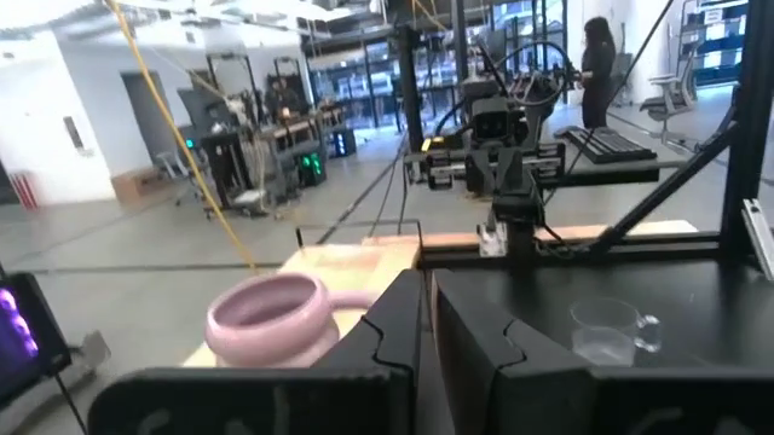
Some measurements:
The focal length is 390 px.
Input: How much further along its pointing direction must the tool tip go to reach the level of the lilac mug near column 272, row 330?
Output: 4.1 inches.
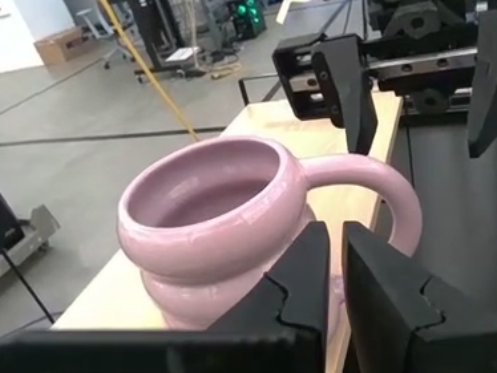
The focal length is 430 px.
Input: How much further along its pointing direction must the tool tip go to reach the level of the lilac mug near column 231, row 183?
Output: 4.3 inches.
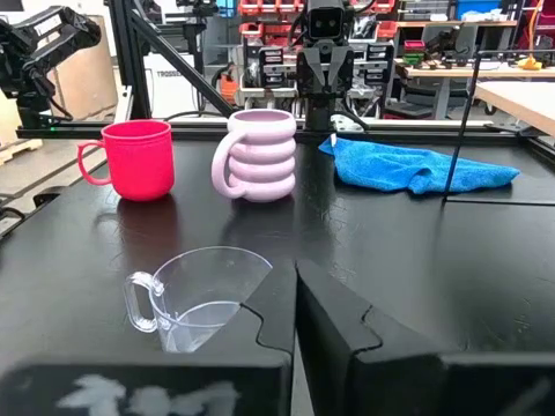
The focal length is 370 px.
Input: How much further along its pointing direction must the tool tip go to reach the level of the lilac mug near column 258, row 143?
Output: 13.8 inches.
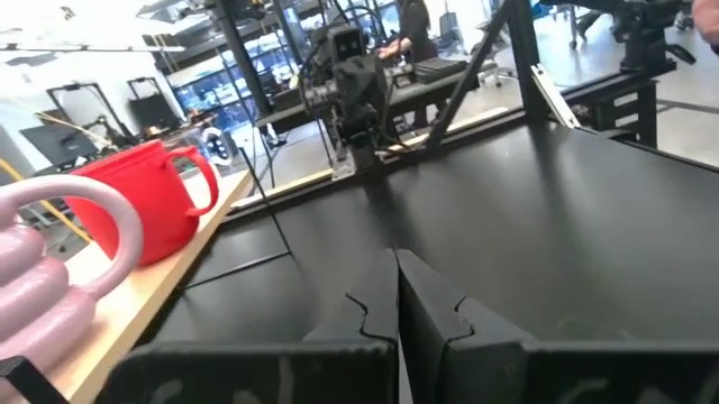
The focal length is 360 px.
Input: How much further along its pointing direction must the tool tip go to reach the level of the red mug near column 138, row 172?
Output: 7.2 inches.
